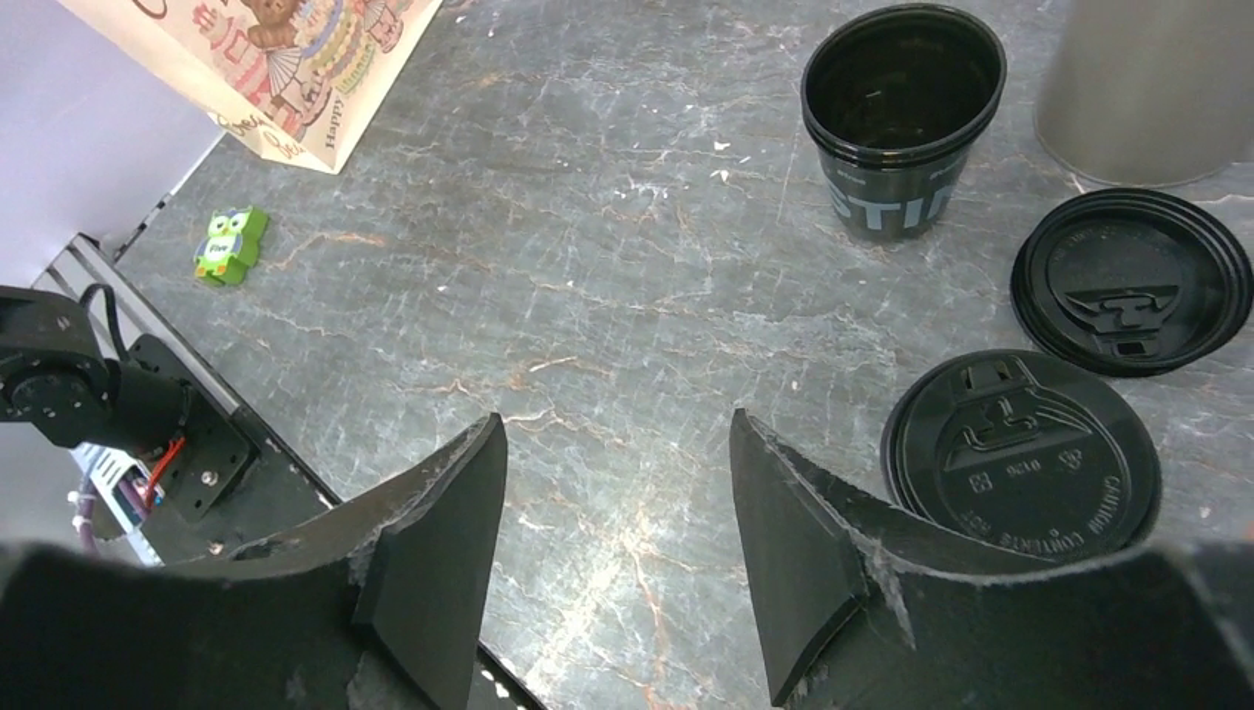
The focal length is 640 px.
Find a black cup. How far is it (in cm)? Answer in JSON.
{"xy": [902, 80], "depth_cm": 33.3}
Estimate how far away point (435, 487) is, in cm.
9.8
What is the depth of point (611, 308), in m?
0.426
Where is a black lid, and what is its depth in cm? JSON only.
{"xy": [1130, 277], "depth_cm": 30.9}
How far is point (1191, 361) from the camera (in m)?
0.285
